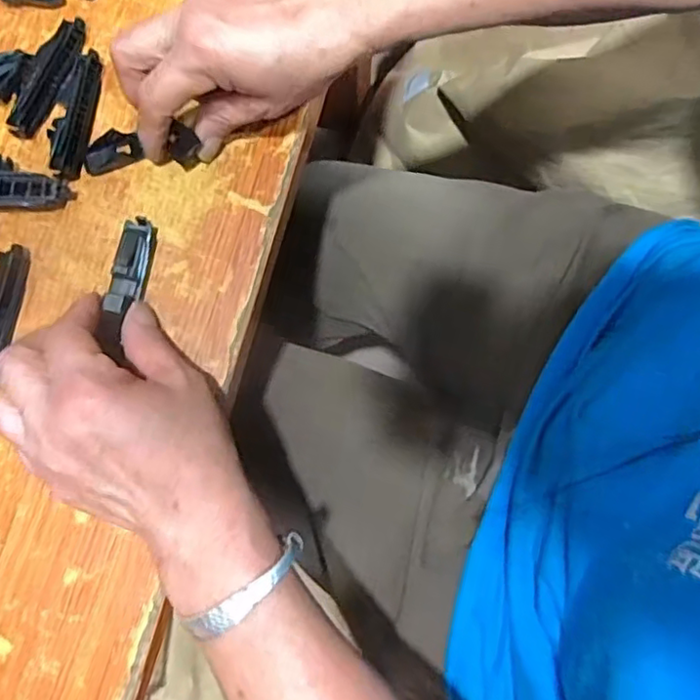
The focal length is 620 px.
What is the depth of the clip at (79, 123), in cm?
36.9
